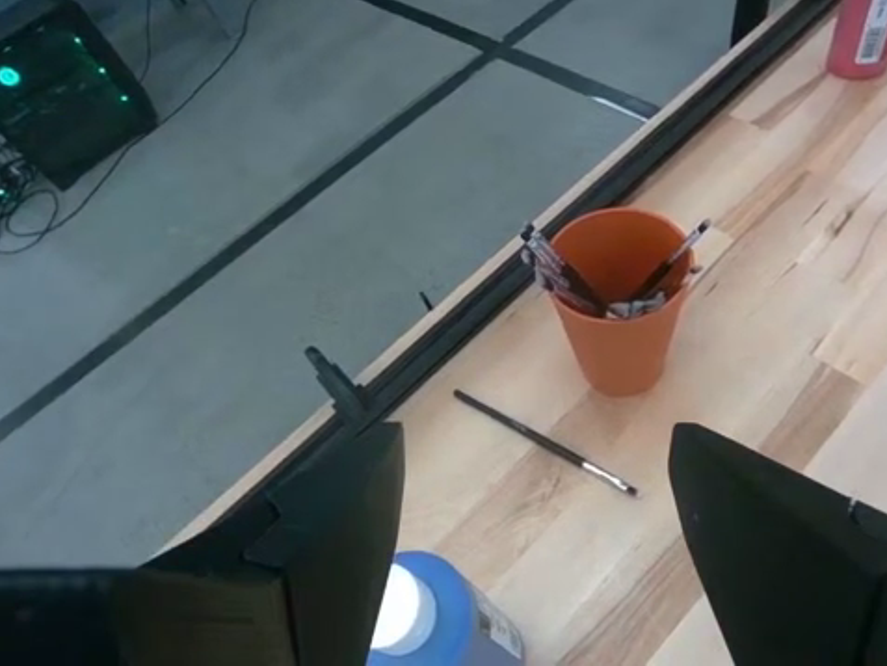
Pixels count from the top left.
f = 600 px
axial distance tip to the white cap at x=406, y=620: 5.6 cm
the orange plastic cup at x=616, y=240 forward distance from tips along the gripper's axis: 26.4 cm
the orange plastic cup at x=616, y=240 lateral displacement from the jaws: Right 6.2 cm
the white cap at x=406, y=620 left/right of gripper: Left
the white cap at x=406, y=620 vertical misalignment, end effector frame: Down 9.9 cm
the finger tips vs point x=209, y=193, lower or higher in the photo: Lower
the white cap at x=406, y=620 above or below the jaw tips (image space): Below
